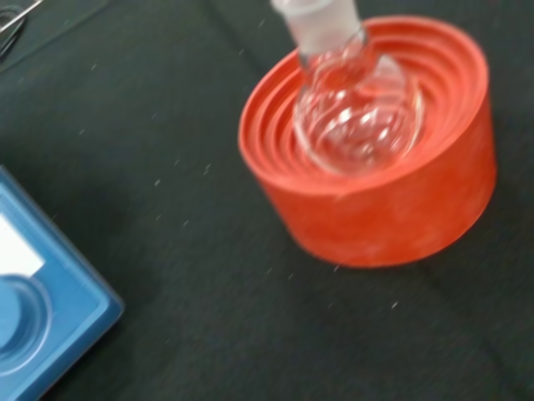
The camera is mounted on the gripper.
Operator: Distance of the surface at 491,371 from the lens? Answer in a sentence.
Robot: By my estimate, the surface at 491,371 is 16.6 cm from the camera.
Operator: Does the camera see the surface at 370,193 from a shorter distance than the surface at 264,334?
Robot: Yep
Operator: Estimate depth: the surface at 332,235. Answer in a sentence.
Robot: The z-distance from the camera to the surface at 332,235 is 19.0 cm.
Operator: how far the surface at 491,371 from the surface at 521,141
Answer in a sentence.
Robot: The real-world distance between the surface at 491,371 and the surface at 521,141 is approximately 9.9 cm.
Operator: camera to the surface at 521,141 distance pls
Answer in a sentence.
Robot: Along the camera's viewing axis, the surface at 521,141 is 21.5 cm out.
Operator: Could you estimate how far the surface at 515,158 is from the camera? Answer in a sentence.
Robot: From the lens, the surface at 515,158 is about 21.1 cm away.
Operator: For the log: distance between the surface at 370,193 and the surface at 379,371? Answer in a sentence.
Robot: The surface at 379,371 lies at a distance from the surface at 370,193 of about 6.3 cm.
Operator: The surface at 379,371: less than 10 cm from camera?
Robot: Nope
